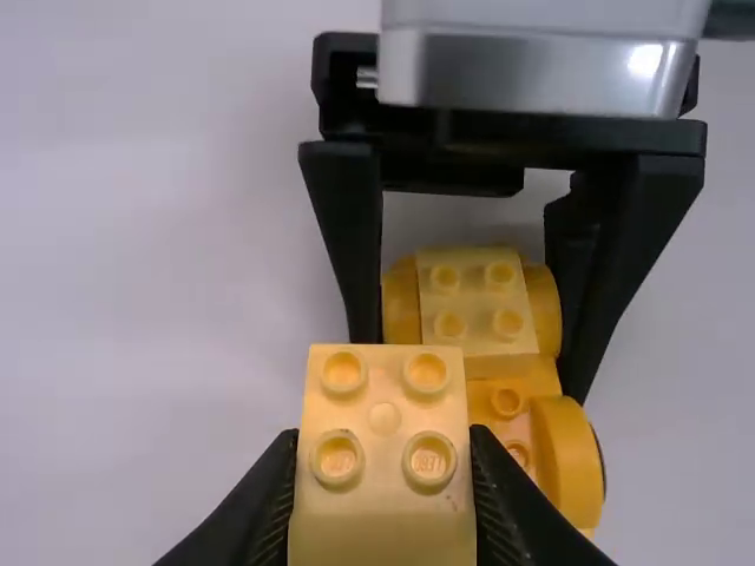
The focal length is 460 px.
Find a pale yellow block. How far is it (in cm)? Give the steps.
Pixel: (383, 519)
Edge pixels: (297, 455), (470, 455)
Apparent size = 470 - 297 = 173 px
Physical size ~ 3.1 cm
Depth = focal length * physical size / apparent size = 460 * 3.1 / 173 = 8.2 cm
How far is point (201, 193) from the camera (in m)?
0.221
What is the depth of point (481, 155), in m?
0.123
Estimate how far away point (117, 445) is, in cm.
15.9
